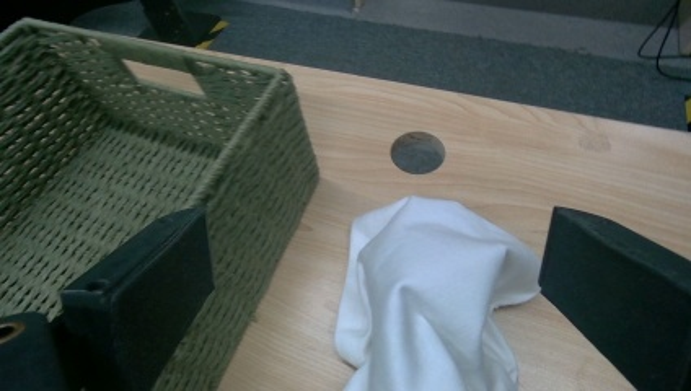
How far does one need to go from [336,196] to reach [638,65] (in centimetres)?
136.2

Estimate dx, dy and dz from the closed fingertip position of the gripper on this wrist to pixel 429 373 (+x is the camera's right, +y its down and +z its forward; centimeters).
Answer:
(2.9, 7.2, 4.6)

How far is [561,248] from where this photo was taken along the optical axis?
0.083 meters

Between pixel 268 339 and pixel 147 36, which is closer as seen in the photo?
pixel 268 339

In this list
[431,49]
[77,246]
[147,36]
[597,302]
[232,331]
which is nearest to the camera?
[597,302]

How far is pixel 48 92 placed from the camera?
323 millimetres

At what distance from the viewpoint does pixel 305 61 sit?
1.349 m

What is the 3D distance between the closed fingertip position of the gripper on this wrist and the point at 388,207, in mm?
161

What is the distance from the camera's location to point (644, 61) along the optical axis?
1166 mm

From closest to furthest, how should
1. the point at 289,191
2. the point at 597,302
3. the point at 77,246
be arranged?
1. the point at 597,302
2. the point at 289,191
3. the point at 77,246

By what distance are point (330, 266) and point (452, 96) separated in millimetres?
214

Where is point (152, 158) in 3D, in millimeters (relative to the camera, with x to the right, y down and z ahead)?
(-191, -37, 351)

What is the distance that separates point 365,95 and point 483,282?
249 mm

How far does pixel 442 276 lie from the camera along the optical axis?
0.584 ft

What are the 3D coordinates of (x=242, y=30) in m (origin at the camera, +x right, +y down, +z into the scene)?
(-0.435, -0.709, 1.501)

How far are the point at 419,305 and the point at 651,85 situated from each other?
138.0 cm

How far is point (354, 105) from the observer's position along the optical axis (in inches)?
14.46

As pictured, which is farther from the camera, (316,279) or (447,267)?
(316,279)

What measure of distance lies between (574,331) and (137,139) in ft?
1.380

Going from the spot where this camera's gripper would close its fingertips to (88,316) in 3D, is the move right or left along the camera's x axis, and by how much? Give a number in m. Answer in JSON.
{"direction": "left", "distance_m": 0.049}

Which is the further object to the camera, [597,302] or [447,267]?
[447,267]

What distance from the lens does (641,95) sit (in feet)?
3.580

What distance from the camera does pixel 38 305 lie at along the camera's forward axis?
28.1 cm

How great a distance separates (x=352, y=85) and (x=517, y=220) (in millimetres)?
215

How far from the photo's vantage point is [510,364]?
0.714 feet

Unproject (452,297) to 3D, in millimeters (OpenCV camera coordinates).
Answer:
(54, 50, 175)

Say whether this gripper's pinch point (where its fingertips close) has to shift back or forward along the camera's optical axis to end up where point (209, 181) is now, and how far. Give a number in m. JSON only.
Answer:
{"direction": "forward", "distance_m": 0.072}
